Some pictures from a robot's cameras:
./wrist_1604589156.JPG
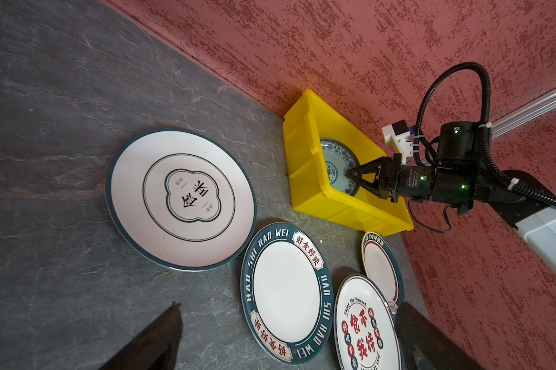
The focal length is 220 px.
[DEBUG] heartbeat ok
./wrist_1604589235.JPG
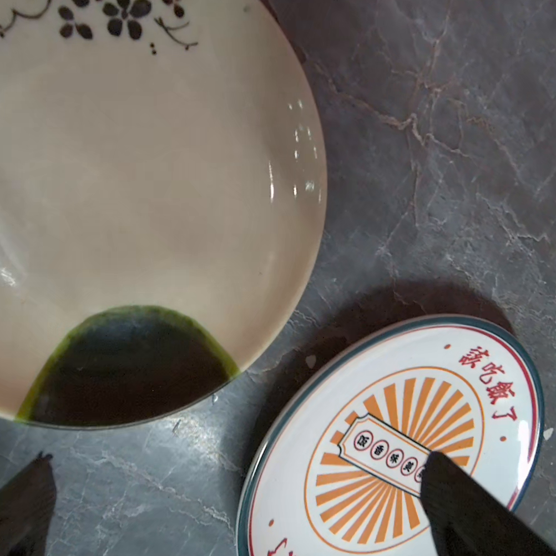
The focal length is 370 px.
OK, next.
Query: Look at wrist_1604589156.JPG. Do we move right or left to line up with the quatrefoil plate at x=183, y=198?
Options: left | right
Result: left
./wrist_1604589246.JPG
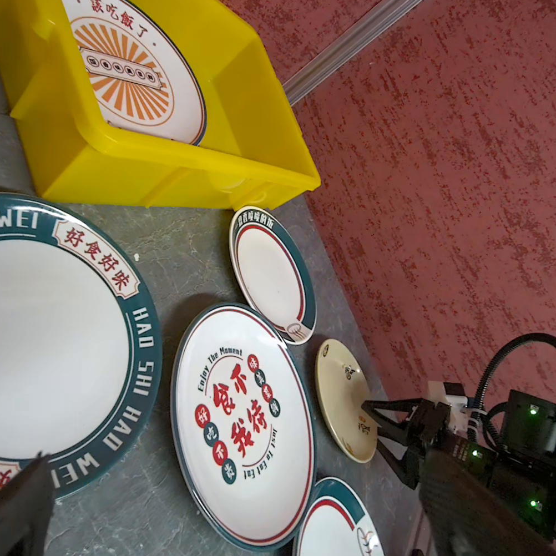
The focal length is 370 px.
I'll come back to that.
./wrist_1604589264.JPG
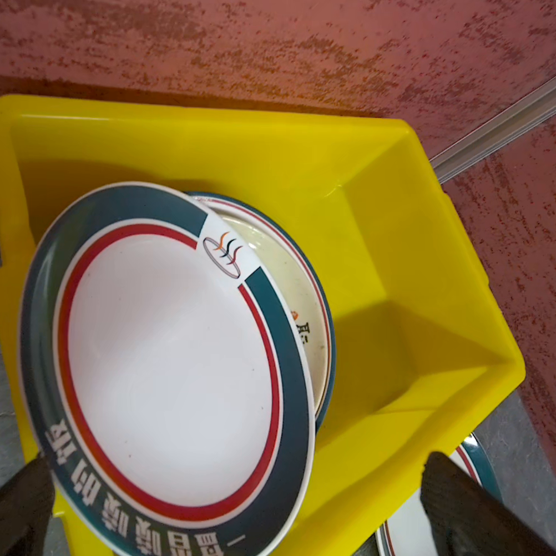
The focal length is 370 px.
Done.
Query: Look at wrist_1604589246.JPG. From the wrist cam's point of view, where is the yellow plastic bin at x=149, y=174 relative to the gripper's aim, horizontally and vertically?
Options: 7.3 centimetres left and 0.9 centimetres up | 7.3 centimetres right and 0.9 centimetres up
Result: 7.3 centimetres left and 0.9 centimetres up
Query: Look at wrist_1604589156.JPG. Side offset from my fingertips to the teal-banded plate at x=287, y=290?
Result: 0.3 centimetres left.
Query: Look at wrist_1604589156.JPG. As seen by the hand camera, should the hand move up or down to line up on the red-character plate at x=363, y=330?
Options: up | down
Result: down
